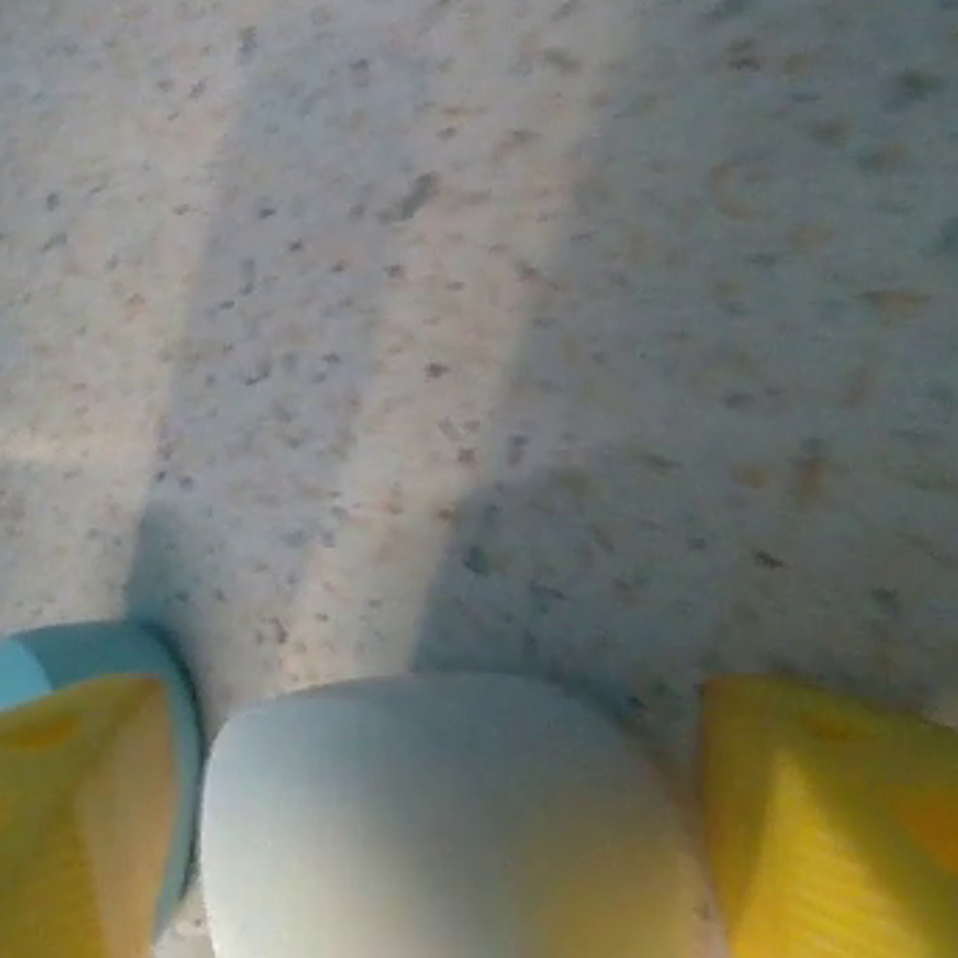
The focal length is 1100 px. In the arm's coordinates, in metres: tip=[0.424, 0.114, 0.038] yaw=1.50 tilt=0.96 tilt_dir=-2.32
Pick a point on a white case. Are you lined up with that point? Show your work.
White case: at (442, 844)
Going straight down, the gripper lands at: (492, 717)
Gap right in the image ≈ 0.001 m
Gap up in the image ≈ -0.009 m
Image right, in the arm's axes = (cos(yaw), sin(yaw)) = (cos(1.50), sin(1.50)) = (0.071, 0.997)
Image up, in the arm's axes = (-sin(yaw), cos(yaw)) = (-0.997, 0.071)
Move = gap right × image right + gap up × image up = 0.001 × (0.071, 0.997) + (-0.009) × (-0.997, 0.071) = (0.009, 0.000) m
New position = tip + move = (0.424, 0.114) + (0.009, 0.000) = (0.433, 0.114) m
Length of the move = √(0.009² + 0.000²) = 0.009 m
Lined up (within 0.02 m)? 0.009 < 0.02, so yes
